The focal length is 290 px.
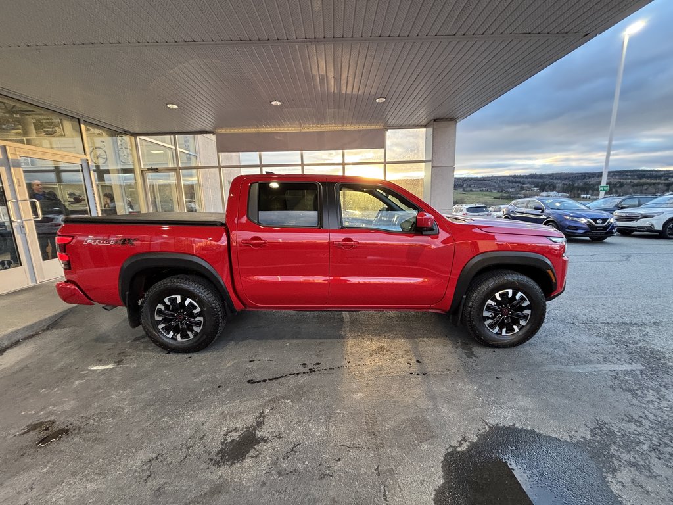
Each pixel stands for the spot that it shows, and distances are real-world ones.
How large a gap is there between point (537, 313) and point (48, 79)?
8358 mm

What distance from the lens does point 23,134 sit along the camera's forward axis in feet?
19.2

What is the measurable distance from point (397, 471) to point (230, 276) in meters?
2.31

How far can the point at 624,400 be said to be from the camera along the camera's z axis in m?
2.41

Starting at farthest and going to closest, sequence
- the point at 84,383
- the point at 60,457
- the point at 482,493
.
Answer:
the point at 84,383
the point at 60,457
the point at 482,493

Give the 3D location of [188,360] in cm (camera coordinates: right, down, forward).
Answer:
(-159, 116, 313)

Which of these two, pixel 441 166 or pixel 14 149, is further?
pixel 441 166

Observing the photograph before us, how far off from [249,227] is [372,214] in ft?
4.45

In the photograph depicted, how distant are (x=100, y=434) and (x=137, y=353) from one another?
1.24m

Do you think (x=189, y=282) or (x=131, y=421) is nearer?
(x=131, y=421)

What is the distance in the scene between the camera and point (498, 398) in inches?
97.2

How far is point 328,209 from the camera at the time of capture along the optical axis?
3.18 m

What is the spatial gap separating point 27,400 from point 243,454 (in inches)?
85.4

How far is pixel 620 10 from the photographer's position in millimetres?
3914

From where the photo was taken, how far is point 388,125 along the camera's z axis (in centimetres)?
959

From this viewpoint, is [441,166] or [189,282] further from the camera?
[441,166]

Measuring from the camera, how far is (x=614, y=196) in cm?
1622

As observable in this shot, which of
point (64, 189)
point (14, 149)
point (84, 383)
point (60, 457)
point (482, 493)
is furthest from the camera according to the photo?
point (64, 189)

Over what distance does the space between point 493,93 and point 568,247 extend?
578 centimetres

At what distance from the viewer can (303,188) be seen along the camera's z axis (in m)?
3.25

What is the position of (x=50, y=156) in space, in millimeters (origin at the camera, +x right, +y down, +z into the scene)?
(-6187, -2086, 6297)

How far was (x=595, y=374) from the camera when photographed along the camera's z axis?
9.06ft

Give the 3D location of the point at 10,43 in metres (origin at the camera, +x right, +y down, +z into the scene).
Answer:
(-4.50, -2.88, 4.01)
